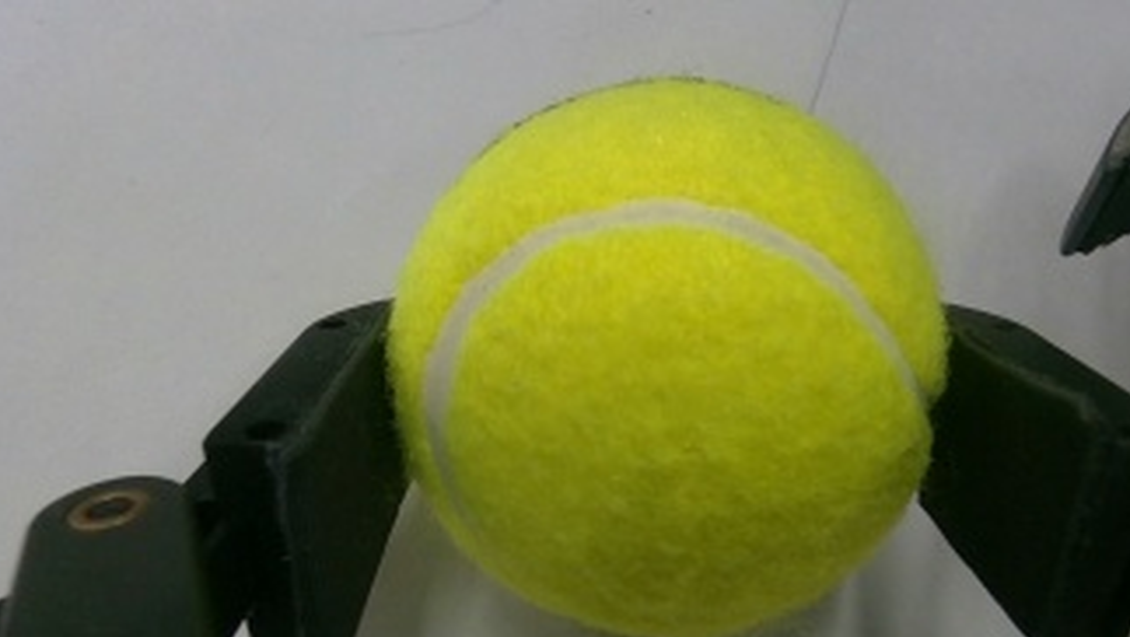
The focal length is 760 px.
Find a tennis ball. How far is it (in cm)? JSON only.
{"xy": [666, 348], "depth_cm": 6.4}
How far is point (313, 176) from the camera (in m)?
0.142
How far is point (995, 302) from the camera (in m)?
0.162
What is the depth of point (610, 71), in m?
0.170
